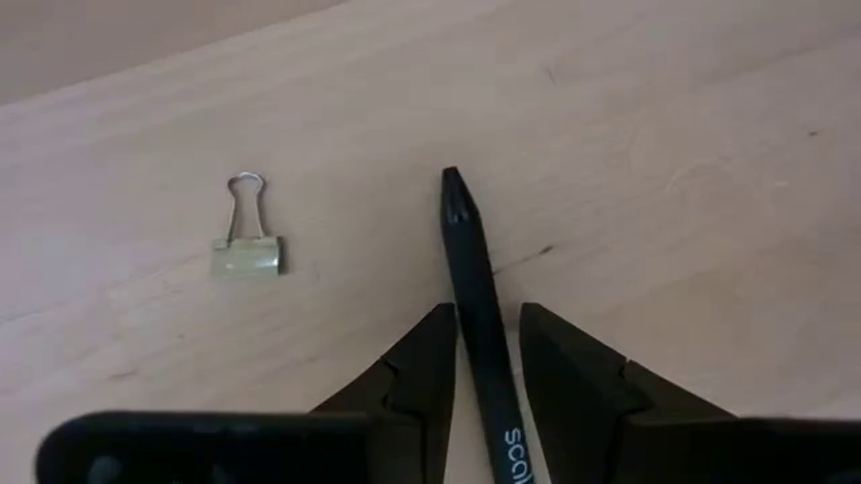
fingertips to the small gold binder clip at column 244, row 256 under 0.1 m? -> Yes
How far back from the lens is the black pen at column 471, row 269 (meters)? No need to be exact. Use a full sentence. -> The black pen at column 471, row 269 appears at a camera distance of 0.10 m.
